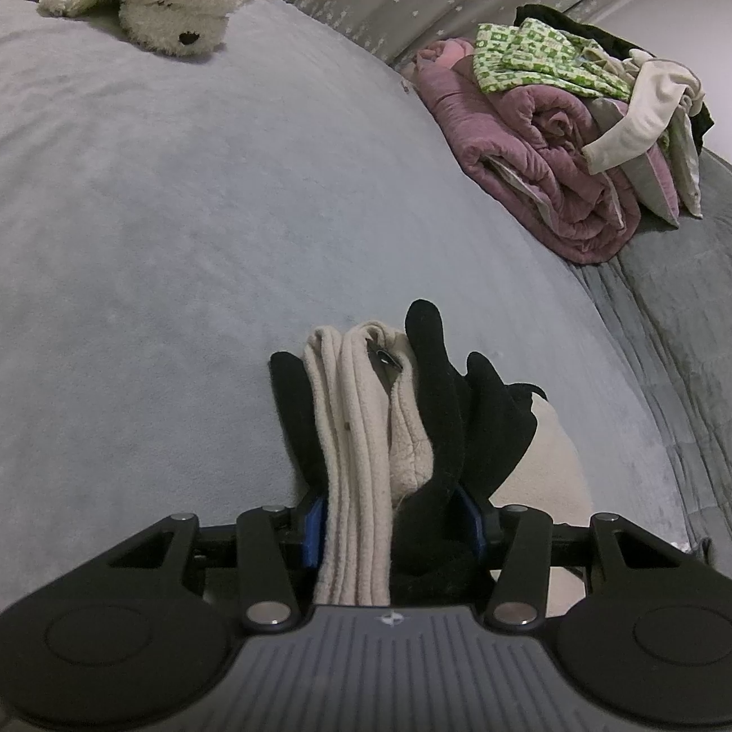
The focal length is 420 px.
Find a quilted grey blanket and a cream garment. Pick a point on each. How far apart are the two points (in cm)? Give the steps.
Quilted grey blanket: pixel (720, 311), depth: about 72.7 cm
Cream garment: pixel (376, 446), depth: about 12.7 cm
Difference across the image: about 78.0 cm
Depth difference = 72.7 - 12.7 = 60.0 cm
Distance = sqrt(difference across the image^2 + depth difference^2) = sqrt(78.0^2 + 60.0^2) = 98.4 cm
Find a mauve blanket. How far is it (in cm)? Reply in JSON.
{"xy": [535, 128], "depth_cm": 71.2}
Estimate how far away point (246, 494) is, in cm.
14.2
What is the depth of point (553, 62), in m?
0.689
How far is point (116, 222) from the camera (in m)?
0.152
